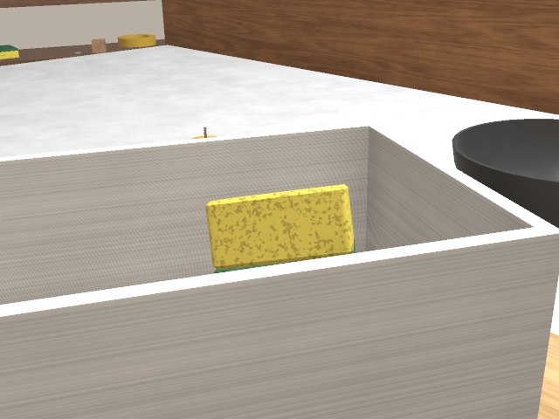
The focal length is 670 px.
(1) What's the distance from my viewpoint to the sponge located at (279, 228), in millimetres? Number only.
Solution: 309
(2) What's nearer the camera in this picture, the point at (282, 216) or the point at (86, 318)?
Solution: point at (86, 318)
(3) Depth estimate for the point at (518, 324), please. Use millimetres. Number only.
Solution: 295
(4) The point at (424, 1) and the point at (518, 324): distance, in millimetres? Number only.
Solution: 881
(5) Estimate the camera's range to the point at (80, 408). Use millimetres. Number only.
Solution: 250
